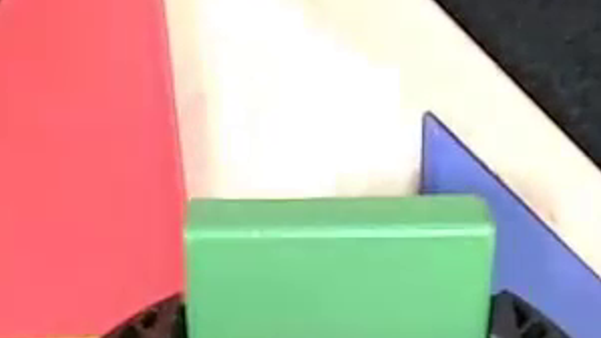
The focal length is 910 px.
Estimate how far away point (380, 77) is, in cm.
13.2
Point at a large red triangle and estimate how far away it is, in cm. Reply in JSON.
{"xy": [19, 212], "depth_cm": 13.7}
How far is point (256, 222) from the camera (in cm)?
11.6
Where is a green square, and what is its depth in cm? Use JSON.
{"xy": [336, 310], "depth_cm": 11.8}
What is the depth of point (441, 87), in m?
0.133
